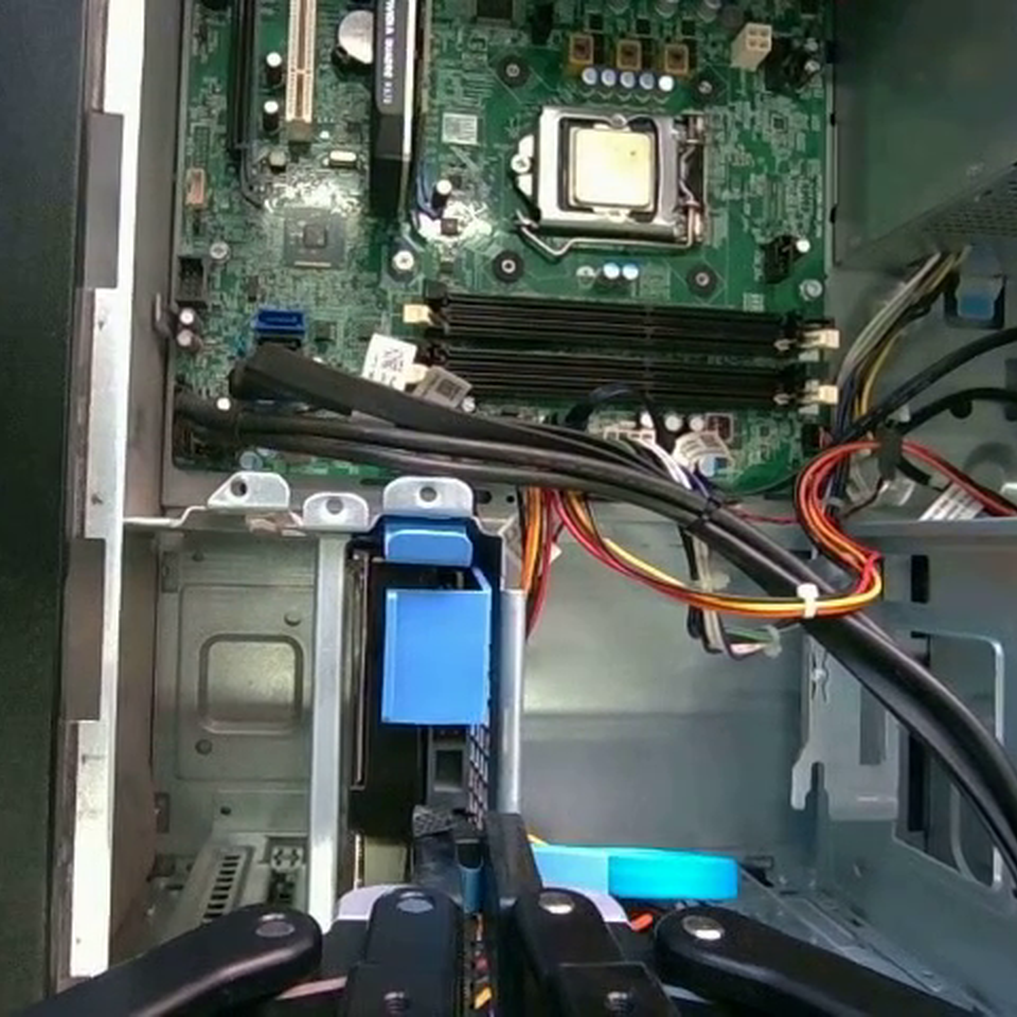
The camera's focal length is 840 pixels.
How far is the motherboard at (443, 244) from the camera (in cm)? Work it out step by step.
True size ≈ 24.6 cm
Edges: (176, 244), (825, 244)
Apparent size = 825 - 176 = 649 px
Distance = focal length * true size / apparent size = 840 * 24.6 / 649 = 31.8 cm
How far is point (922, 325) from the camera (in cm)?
33.1
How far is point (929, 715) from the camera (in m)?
0.220
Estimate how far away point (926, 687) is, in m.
0.219
